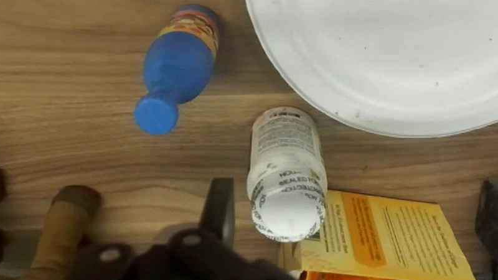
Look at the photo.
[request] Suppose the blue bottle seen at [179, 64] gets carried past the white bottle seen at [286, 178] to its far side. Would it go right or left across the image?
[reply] right
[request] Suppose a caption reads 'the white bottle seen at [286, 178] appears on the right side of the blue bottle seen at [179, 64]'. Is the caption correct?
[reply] yes
